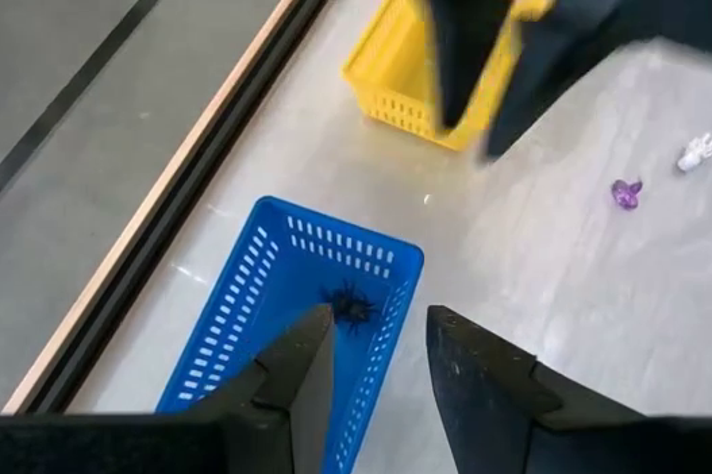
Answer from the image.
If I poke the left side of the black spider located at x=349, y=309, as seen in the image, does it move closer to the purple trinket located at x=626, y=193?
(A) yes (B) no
(A)
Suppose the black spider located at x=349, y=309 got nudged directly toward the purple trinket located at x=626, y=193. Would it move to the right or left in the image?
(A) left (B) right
(B)
